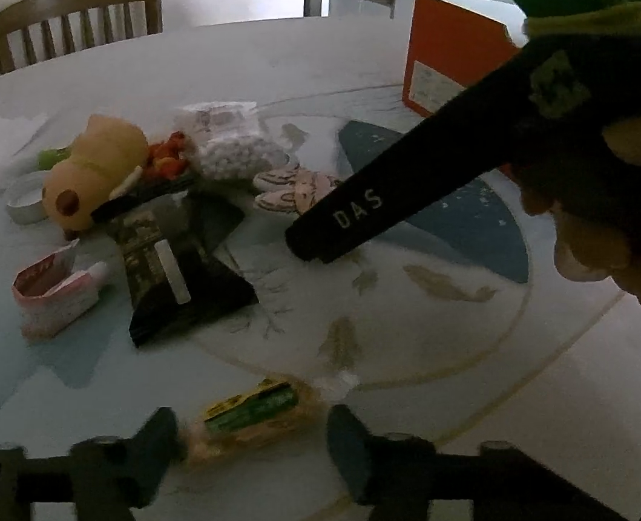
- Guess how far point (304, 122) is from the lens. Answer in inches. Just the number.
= 13.8
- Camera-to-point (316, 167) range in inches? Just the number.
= 11.9
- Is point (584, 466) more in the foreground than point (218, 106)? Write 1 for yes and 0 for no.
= 1
